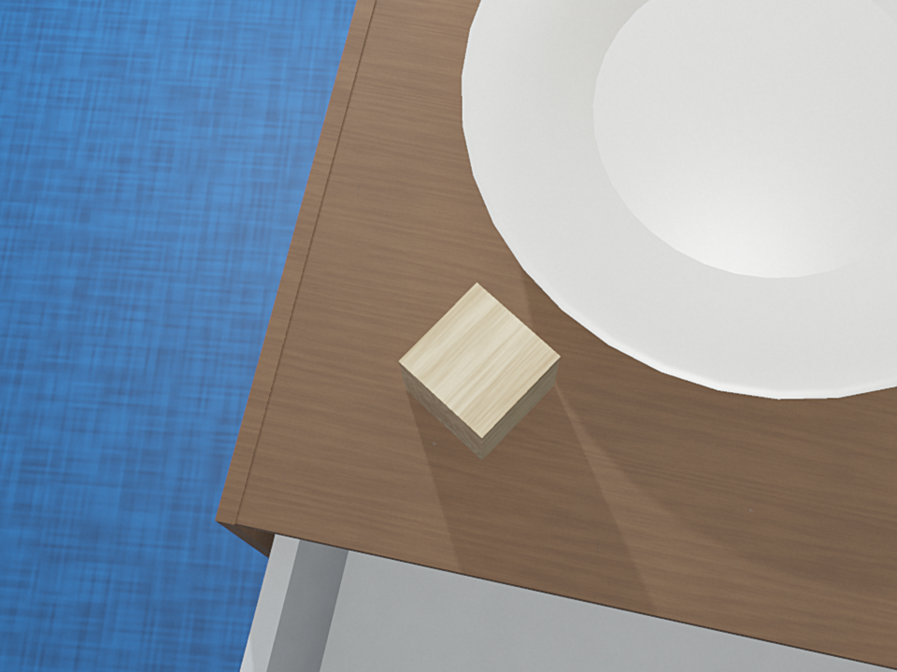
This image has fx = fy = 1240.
How far off is the cube located at 479,371 from whoever took this picture?
A: 34 centimeters
B: 73 centimeters
A
How far into the scene is the spot at pixel 482,369, counting from the camera?
A: 18 centimeters
B: 34 centimeters
B
Less than 20 centimeters from the camera: is that where the spot at pixel 285,627 is?
A: Yes
B: No
B
What's the depth to the spot at pixel 662,572?
A: 164 centimeters
B: 59 centimeters
C: 98 centimeters
D: 35 centimeters
D
